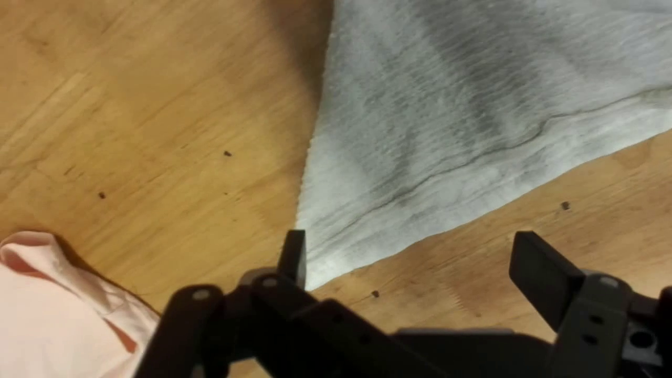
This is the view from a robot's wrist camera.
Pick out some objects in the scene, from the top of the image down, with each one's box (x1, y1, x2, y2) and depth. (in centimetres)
white cloth: [297, 0, 672, 289], 21.8 cm
light pink cloth: [0, 232, 158, 378], 27.0 cm

